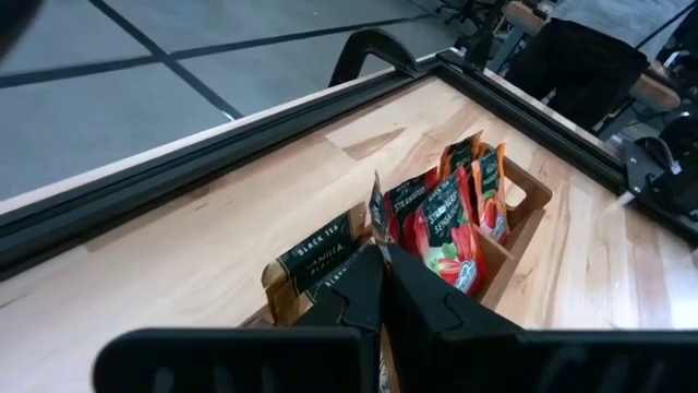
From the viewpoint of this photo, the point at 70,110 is 1.23 m away.
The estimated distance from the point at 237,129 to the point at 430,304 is 0.23 m.
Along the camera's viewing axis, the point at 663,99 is 1.33 m out.
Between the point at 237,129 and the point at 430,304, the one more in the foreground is the point at 430,304.
